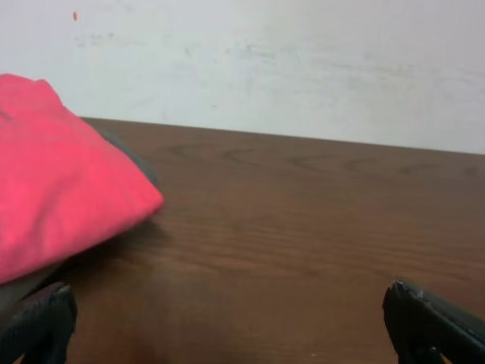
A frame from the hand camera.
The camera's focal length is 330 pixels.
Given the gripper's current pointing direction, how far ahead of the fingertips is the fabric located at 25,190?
11.3 centimetres
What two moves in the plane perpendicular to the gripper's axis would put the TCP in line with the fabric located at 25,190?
13.1 centimetres to the left / 2.4 centimetres down
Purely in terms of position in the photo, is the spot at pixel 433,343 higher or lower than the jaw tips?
lower
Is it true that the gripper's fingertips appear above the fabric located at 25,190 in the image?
no
